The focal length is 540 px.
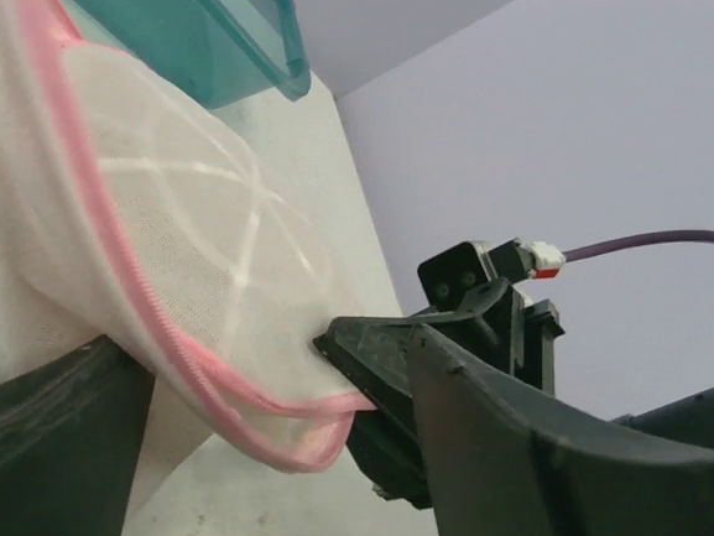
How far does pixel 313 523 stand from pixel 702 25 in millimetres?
782

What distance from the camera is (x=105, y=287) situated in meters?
0.100

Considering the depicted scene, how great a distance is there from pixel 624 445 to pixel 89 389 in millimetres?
85

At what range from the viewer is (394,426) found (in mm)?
206

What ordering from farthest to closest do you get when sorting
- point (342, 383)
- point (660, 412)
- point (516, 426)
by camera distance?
point (660, 412) > point (342, 383) > point (516, 426)

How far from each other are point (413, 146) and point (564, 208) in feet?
0.821

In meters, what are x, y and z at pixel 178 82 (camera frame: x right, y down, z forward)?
(-0.140, -0.146, 0.407)

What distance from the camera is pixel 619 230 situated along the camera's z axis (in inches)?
28.64

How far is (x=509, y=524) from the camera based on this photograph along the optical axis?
7.2cm

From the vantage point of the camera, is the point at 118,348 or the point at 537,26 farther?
the point at 537,26

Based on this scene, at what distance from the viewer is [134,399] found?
0.118m

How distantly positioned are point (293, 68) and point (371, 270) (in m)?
0.314

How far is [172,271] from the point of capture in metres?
0.134

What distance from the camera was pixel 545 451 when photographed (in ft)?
0.217

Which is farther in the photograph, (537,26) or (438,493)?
(537,26)

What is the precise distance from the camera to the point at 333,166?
0.746m

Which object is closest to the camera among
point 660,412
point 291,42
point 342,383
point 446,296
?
point 342,383

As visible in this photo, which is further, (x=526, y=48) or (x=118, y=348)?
(x=526, y=48)

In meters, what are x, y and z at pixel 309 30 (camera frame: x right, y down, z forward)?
(-0.071, -0.353, 0.791)

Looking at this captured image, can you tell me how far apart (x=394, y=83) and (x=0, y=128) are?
0.880 meters

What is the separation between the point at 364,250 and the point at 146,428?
597 millimetres

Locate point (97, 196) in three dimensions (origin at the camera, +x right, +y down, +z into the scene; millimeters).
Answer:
(-51, -14, 99)

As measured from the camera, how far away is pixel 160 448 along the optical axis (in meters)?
0.143
